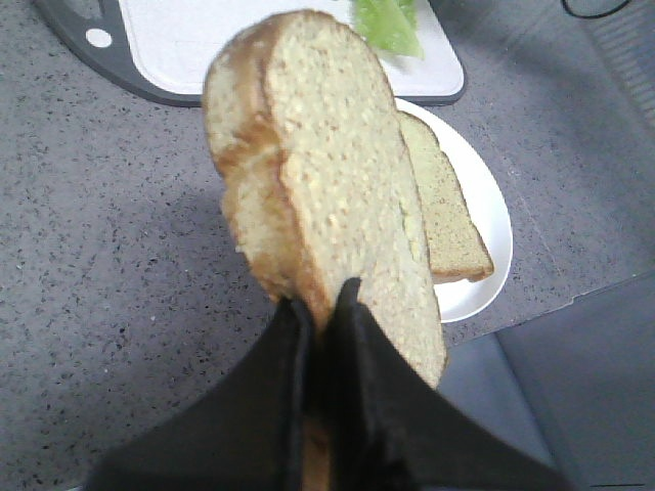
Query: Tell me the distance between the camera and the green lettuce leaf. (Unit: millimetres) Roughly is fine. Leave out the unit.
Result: 434
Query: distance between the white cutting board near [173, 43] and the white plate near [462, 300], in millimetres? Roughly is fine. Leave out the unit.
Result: 270
